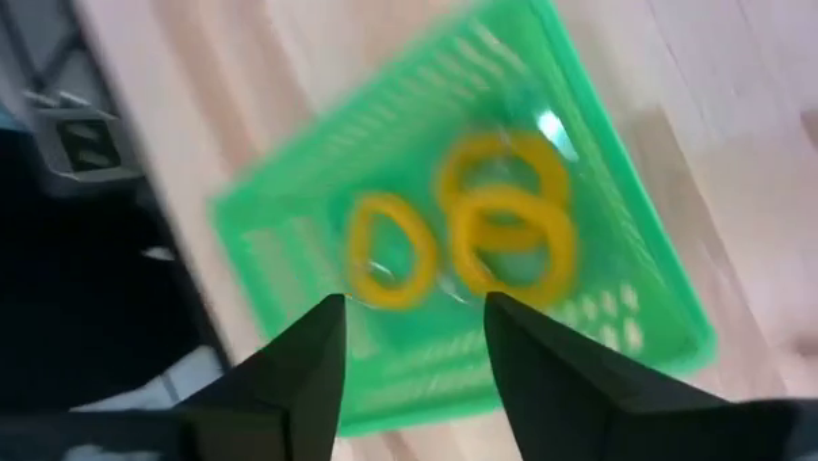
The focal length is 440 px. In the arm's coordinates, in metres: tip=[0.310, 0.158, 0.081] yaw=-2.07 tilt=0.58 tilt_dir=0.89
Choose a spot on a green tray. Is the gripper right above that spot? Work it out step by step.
Green tray: pixel (490, 75)
Where the gripper would land: (521, 243)
Gap right in the picture ~ -0.013 m
Gap up in the picture ~ 0.063 m
Picture right, in the arm's axes = (cos(yaw), sin(yaw)) = (cos(-2.07), sin(-2.07)) = (-0.479, -0.878)
Picture up, in the arm's axes = (-sin(yaw), cos(yaw)) = (0.878, -0.479)
Move = gap right * picture right + gap up * picture up = -0.013 * (-0.479, -0.878) + 0.063 * (0.878, -0.479) = (0.062, -0.019) m
Goal = tip + move = (0.310, 0.158) + (0.062, -0.019) = (0.372, 0.139) m
Length of the move = sqrt(0.062**2 + (-0.019)**2) = 0.065 m
Lined up (within 0.02 m)? 0.065 >= 0.02, so no
